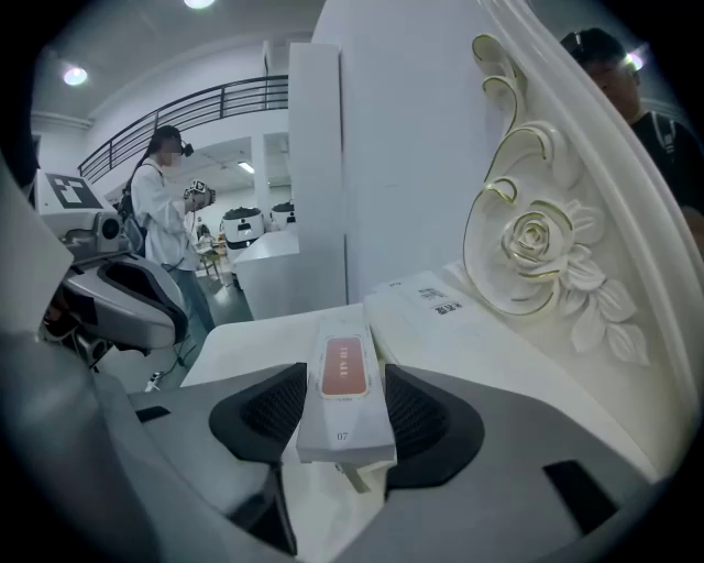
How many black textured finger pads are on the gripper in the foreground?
There are two.
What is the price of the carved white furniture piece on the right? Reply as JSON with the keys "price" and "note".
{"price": null, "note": "The price can't be told from the photo."}
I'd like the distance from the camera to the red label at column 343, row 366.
104 millimeters
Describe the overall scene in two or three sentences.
A gripper holds a slim, pale box above a white surface, next to a white panel decorated with a carved rose and gold trim. In the background is a bright white indoor space with a dark-railed balcony. People are standing at the left and at the right edge, and another gripper-like device is at the left.
